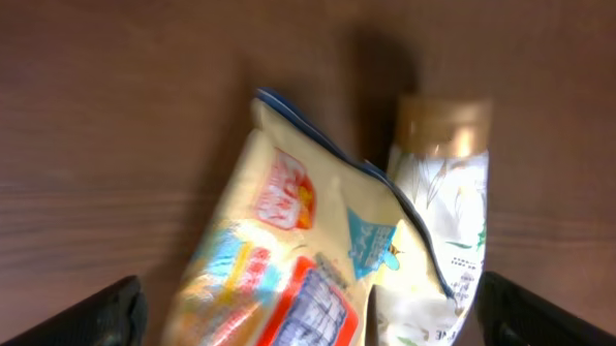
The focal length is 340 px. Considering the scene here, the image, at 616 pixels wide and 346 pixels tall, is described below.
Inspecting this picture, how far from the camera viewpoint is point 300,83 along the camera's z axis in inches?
7.21

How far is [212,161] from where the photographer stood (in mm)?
175

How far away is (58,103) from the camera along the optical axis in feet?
0.483

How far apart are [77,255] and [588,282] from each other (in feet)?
1.431

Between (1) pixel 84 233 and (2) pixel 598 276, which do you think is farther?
(2) pixel 598 276

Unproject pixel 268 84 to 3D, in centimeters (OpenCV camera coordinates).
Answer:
(-2.1, -4.7, 17.7)

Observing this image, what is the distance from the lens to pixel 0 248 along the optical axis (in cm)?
15.0

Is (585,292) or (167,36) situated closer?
(167,36)

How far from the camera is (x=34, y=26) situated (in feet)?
0.456

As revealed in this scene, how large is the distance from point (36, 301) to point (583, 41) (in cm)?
39.2

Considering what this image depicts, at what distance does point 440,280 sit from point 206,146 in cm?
14.8

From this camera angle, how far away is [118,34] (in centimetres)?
15.0

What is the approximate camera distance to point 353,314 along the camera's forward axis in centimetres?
15.4

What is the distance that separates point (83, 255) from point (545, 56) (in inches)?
12.70

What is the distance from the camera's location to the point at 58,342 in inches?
2.69

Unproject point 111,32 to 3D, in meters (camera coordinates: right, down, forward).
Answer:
(-0.087, -0.062, 0.149)

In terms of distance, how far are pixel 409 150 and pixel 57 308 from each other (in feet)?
0.641

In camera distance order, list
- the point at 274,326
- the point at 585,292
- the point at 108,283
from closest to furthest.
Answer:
the point at 274,326 < the point at 108,283 < the point at 585,292

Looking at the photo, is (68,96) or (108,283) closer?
(68,96)

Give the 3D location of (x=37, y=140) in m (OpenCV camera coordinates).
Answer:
(-0.118, -0.014, 0.147)

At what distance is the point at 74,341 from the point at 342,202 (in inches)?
4.30

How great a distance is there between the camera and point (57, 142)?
0.491ft

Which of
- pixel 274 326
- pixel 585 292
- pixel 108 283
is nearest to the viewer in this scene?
pixel 274 326
